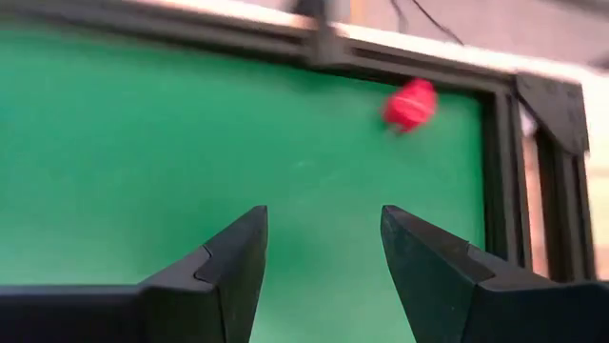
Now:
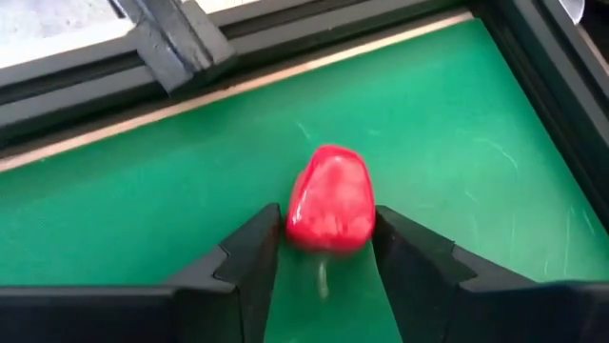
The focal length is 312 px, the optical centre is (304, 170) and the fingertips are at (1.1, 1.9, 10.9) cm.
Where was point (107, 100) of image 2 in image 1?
[272, 52]
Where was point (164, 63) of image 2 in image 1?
[311, 50]
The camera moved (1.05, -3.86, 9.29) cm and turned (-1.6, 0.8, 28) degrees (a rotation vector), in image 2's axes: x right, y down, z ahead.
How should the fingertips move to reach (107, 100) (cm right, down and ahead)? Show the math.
Match in image 1: (272, 52)
Lens distortion: small
With the camera's turn undone = (272, 52) rotated by (1.6, -0.8, -28) degrees = (213, 72)
Parallax in x = 213 - 107 = 106 px
Pixels from centre = 213 - 304 = -91 px
Depth = (focal length · move right - pixels from centre · move ahead) / parallax = (312 · 1.05 - (-91) · 9.29) / 106 = (327.6 - (-845.39)) / 106 = 1172.99 / 106 = 11.1 cm
Right of the camera = (x - centre x) · depth / focal length = (107 - 304) · 11.1 / 312 = -7.0 cm
Down from the camera = (y - centre y) · depth / focal length = (100 - 170) · 11.1 / 312 = -2.5 cm
From the fingertips = (right, down, depth) - fingertips = (-7.0, -2.5, 11.1) - (1.1, 1.9, 10.9) = (-8.1, -4.4, 0.2) cm
Between the fingers? no
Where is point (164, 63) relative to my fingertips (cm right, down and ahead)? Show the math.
Match in image 1: (311, 50)
Lens distortion: small
With the camera's turn undone = (311, 50) rotated by (1.6, -0.8, -28) degrees = (247, 52)
Parallax in x = 247 - 164 = 83 px
Pixels from centre = 247 - 304 = -57 px
Depth = (focal length · move right - pixels from centre · move ahead) / parallax = (312 · 1.05 - (-57) · 9.29) / 83 = (327.6 - (-529.53)) / 83 = 857.13 / 83 = 10.3 cm
Right of the camera = (x - centre x) · depth / focal length = (164 - 304) · 10.3 / 312 = -4.6 cm
Down from the camera = (y - centre y) · depth / focal length = (63 - 170) · 10.3 / 312 = -3.5 cm
From the fingertips = (right, down, depth) - fingertips = (-4.6, -3.5, 10.3) - (1.1, 1.9, 10.9) = (-5.7, -5.4, -0.6) cm
Between the fingers? no
